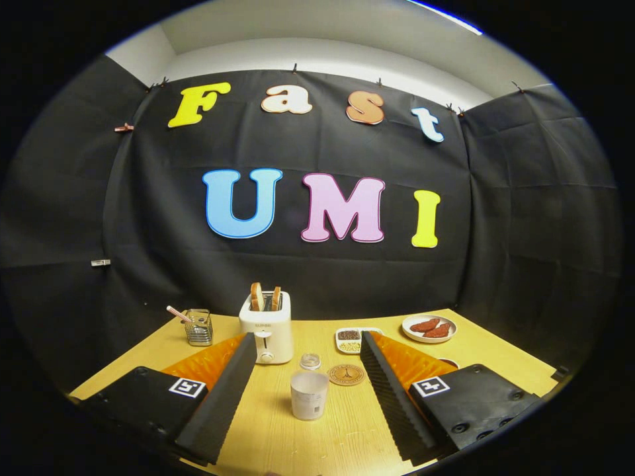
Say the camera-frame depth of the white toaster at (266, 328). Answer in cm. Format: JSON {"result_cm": 42}
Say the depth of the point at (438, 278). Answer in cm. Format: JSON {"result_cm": 99}
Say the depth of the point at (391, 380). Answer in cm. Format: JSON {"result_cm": 8}
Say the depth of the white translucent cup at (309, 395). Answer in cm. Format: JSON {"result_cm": 23}
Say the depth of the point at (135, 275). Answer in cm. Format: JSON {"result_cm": 67}
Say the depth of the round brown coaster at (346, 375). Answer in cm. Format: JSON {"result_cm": 41}
